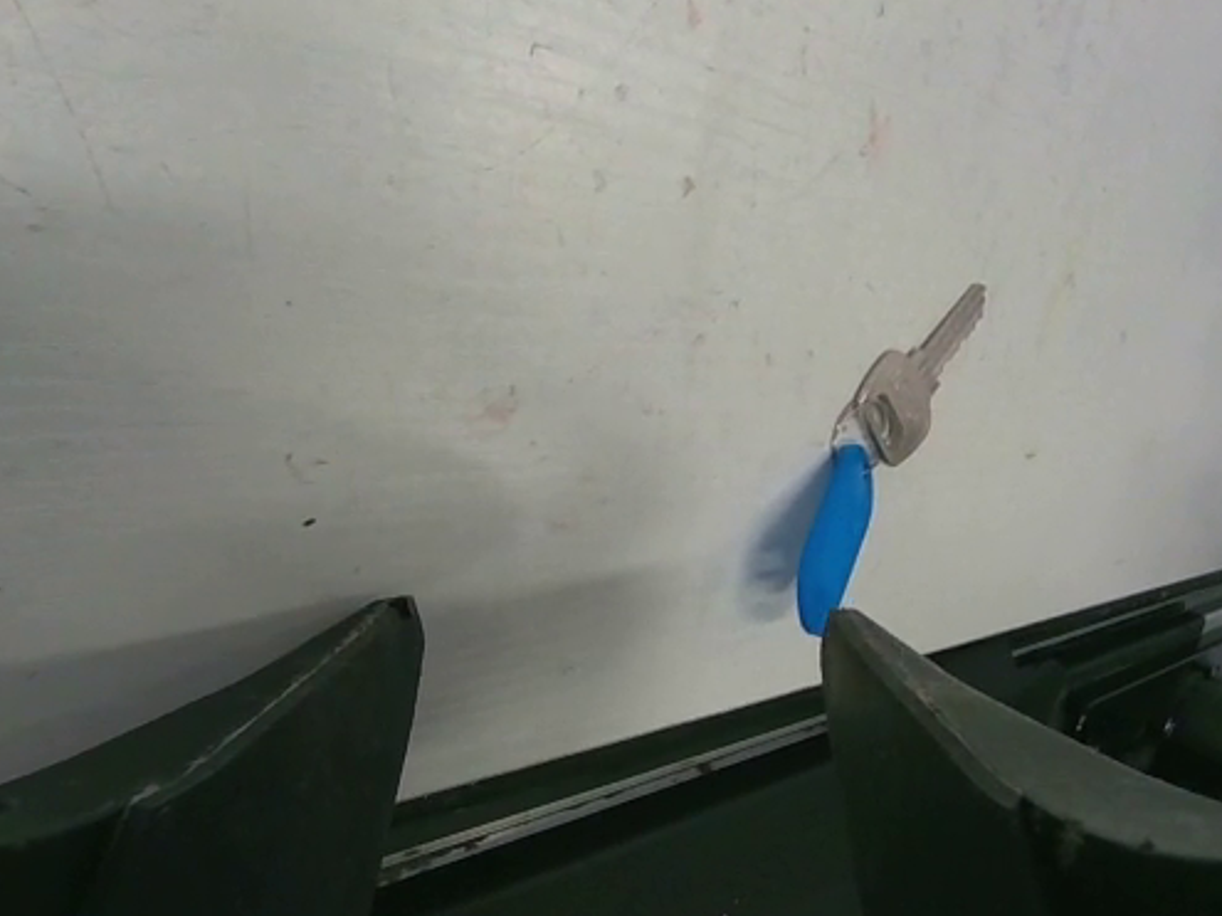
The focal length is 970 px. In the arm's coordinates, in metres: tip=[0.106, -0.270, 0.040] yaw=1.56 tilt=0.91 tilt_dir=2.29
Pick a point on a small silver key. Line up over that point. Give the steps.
Small silver key: pixel (889, 406)
Going straight down, the gripper lands at: (519, 575)
Gap right in the image ~ 0.101 m
Gap up in the image ~ 0.015 m
Image right, in the arm's axes = (cos(yaw), sin(yaw)) = (cos(1.56), sin(1.56)) = (0.011, 1.000)
Image up, in the arm's axes = (-sin(yaw), cos(yaw)) = (-1.000, 0.011)
Move = gap right * image right + gap up * image up = 0.101 * (0.011, 1.000) + 0.015 * (-1.000, 0.011) = (-0.014, 0.101) m
New position = tip + move = (0.106, -0.270) + (-0.014, 0.101) = (0.092, -0.169) m
Length of the move = sqrt((-0.014)**2 + 0.101**2) = 0.102 m
Already lined up (within 0.02 m)? 0.102 >= 0.02, so no
